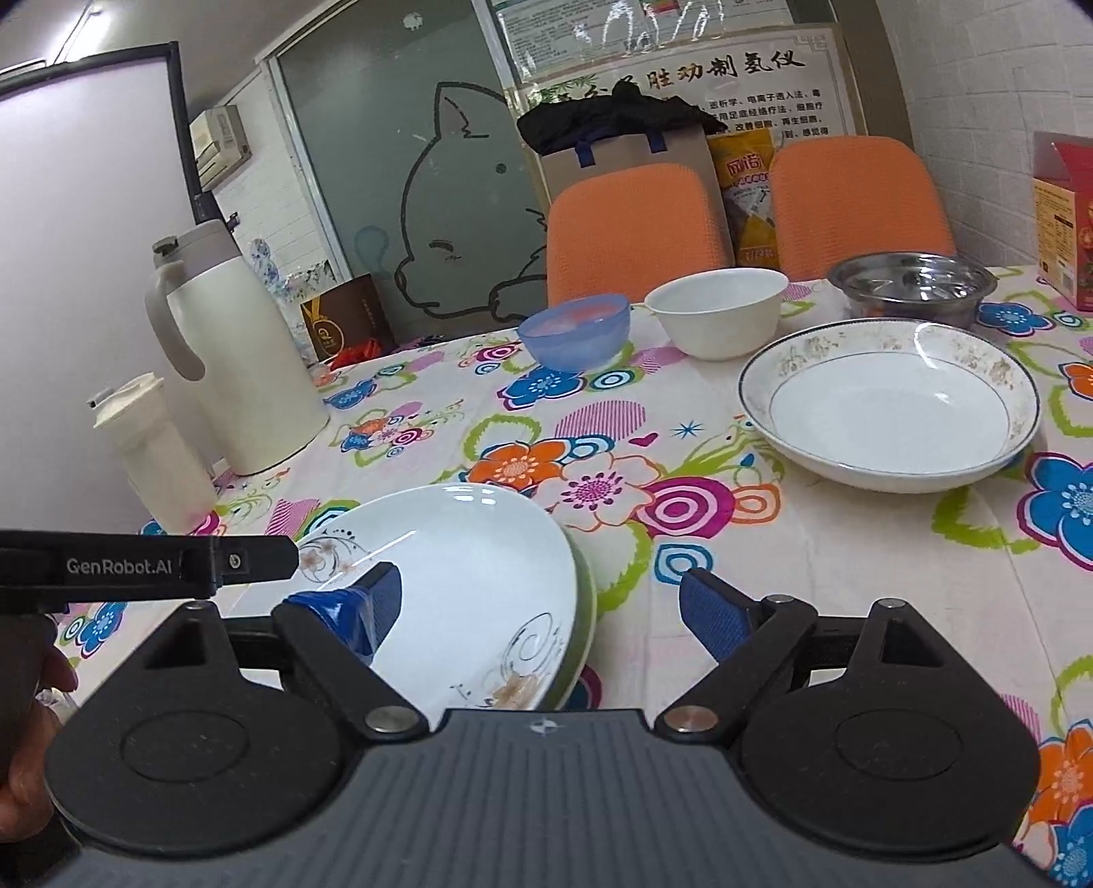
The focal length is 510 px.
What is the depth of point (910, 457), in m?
0.208
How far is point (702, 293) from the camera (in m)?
0.413
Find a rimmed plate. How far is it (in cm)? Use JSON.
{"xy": [893, 405], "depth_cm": 25.0}
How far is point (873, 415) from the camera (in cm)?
24.9
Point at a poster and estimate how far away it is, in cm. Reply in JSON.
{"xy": [544, 35], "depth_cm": 107.8}
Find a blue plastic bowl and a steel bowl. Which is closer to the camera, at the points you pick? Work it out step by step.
Blue plastic bowl: at (571, 337), depth: about 38.6 cm
Steel bowl: at (882, 285), depth: about 33.9 cm
Comparison: 33.9 < 38.6
Closer to the camera: steel bowl
